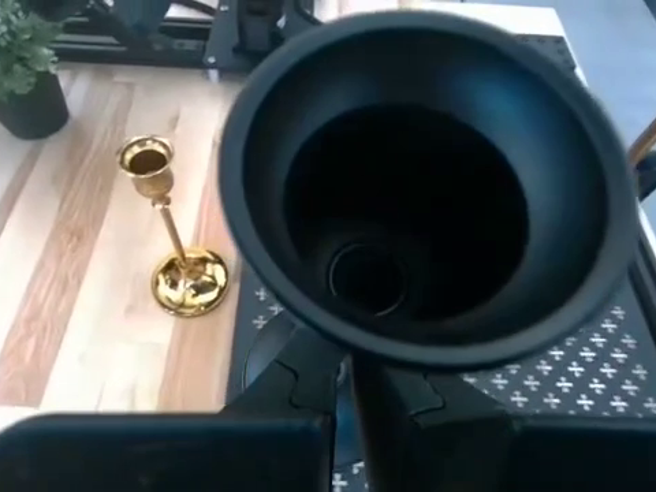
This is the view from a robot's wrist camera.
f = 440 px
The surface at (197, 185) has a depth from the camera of 44.6 centimeters.
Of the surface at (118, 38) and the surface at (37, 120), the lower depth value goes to the surface at (37, 120).
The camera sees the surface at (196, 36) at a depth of 53.9 centimeters.
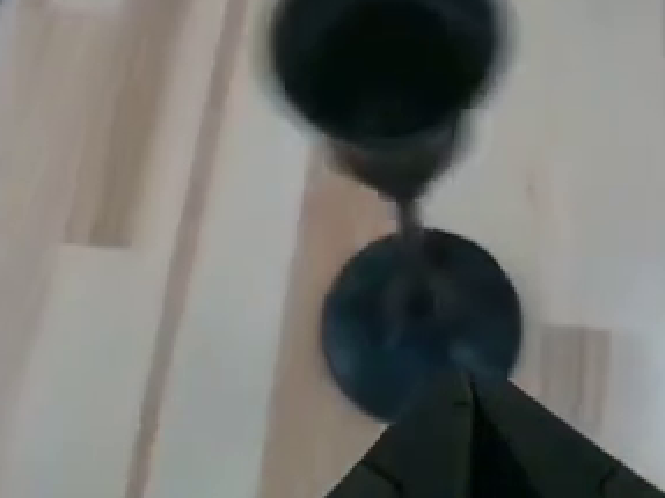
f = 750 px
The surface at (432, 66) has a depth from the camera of 11.2 centimeters.
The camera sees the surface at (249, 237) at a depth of 28.2 centimeters.
